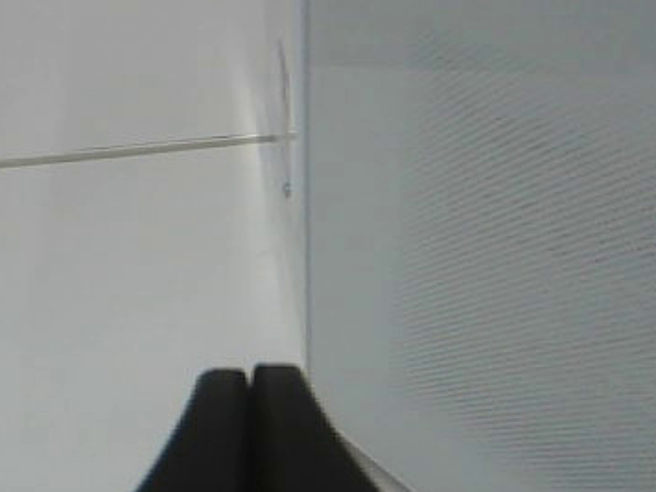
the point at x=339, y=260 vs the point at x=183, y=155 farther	the point at x=183, y=155
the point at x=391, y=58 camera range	24.0 centimetres
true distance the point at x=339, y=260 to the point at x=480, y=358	5.6 centimetres
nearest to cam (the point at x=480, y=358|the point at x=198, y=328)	the point at x=480, y=358
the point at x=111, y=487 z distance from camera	37.3 centimetres
